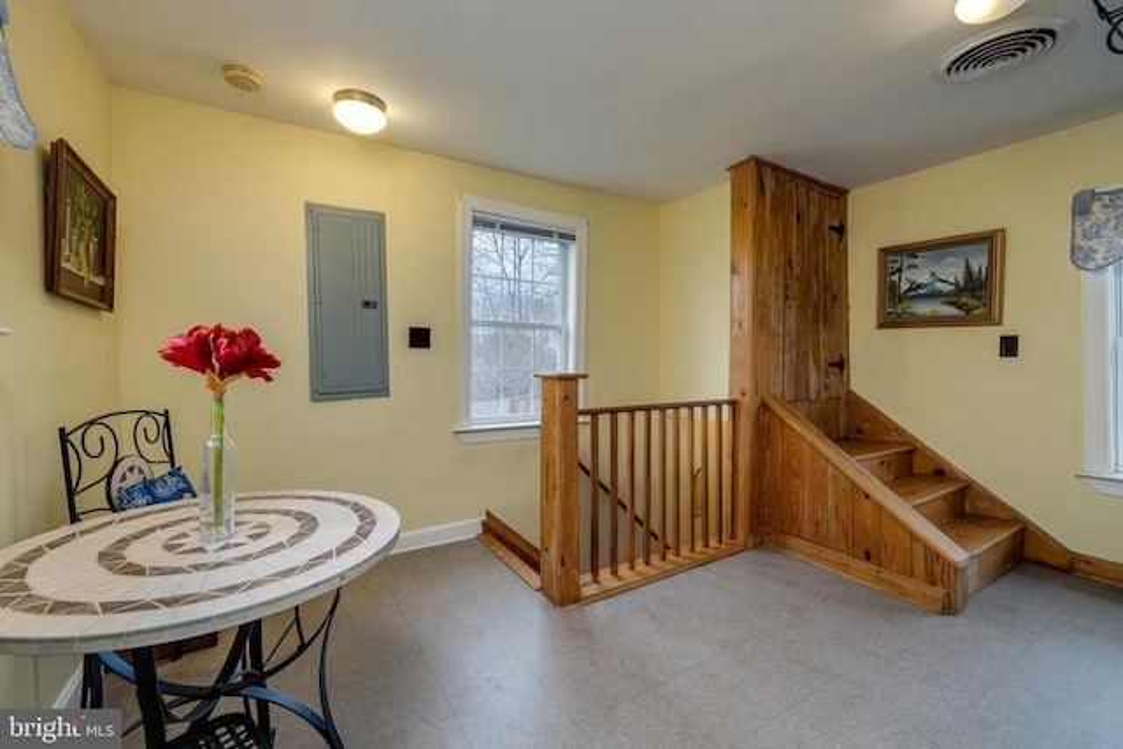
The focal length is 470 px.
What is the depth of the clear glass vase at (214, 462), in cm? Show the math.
Edges: (217, 397), (216, 544)
True span ≈ 38.8 cm
Span in pixels = sqrt((217 - 216)^2 + (544 - 397)^2) = 147 px
Depth = focal length * true span / span in pixels = 470 * 38.8 / 147 = 124.1 cm
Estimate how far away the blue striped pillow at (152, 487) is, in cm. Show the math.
Edges: (117, 495), (190, 481)
True span ≈ 29.7 cm
Span in pixels = sqrt((190 - 117)^2 + (495 - 481)^2) = 74 px
Depth = focal length * true span / span in pixels = 470 * 29.7 / 74 = 188.6 cm
